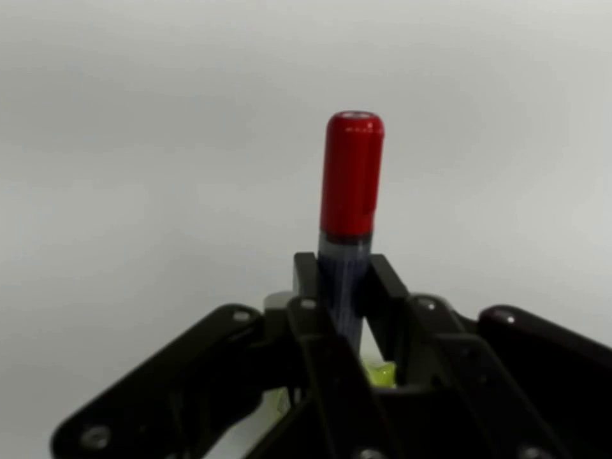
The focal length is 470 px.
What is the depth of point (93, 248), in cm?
33.4
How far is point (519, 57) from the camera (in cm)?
34.1
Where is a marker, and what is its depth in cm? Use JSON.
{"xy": [354, 145], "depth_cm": 14.0}
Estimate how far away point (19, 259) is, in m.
0.33
